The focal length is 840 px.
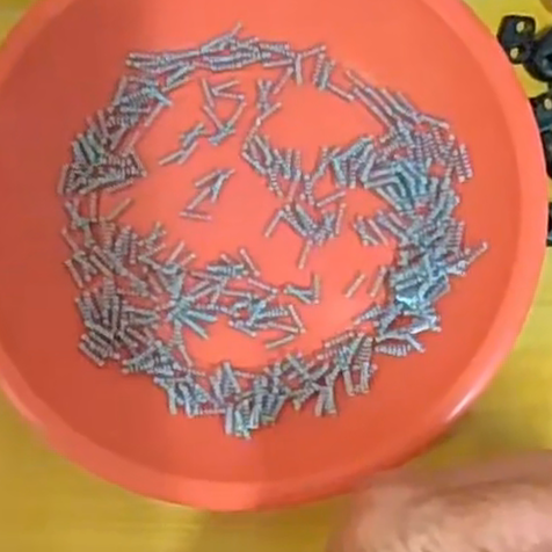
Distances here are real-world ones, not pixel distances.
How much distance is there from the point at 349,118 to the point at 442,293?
0.236 ft

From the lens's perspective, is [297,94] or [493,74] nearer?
[493,74]

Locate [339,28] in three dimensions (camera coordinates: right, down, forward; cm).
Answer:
(2.3, -8.9, 30.3)

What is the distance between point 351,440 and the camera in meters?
0.272

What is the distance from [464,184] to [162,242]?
0.108 m

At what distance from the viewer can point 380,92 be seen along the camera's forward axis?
302 mm

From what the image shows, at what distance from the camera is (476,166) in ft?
0.936

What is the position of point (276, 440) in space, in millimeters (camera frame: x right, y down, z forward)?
(0, 55, 278)

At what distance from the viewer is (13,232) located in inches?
11.56

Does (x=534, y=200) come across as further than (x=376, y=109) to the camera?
No

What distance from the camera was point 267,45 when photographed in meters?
0.310

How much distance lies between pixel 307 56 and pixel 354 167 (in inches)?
1.80

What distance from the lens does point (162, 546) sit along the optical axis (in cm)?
28.7

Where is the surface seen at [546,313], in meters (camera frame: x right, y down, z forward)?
(0.095, 0.013, 0.293)

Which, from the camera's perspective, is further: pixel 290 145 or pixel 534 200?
pixel 290 145

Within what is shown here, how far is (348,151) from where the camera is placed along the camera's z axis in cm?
30.0

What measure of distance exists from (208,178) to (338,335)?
7.3 cm

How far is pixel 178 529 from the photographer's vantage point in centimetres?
28.6

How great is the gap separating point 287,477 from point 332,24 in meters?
0.160

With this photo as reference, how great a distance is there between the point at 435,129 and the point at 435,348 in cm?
7.7

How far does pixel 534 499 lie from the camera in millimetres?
209
